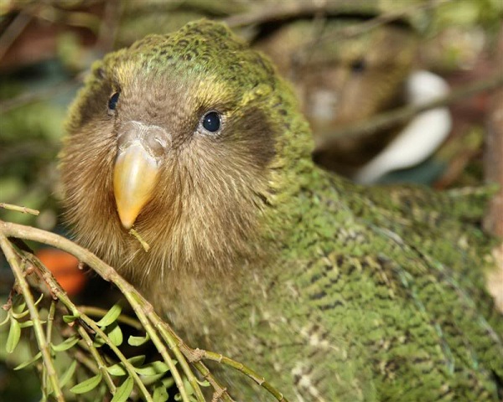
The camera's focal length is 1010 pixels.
Give me the depth of the thin branch located at column 71, row 310. (Unit: centimeters) Answer in JSON.
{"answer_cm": 52.8}
